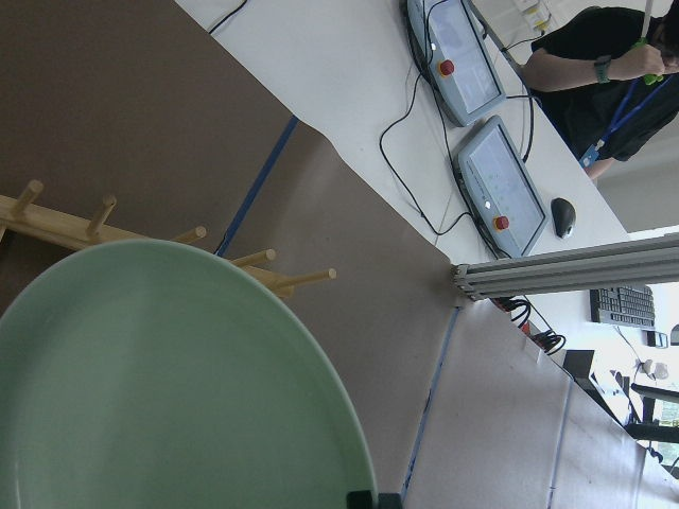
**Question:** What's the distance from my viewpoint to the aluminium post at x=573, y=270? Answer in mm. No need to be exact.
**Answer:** Roughly 667 mm from the viewpoint.

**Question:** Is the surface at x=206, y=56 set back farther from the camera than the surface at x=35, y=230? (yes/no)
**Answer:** Yes.

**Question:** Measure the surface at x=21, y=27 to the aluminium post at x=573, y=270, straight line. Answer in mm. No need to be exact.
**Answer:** 690 mm or so.

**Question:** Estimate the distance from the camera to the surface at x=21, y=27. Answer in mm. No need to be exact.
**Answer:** I'd say 455 mm.

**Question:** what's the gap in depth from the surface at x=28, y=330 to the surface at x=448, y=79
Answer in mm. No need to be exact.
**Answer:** Looks like 809 mm.

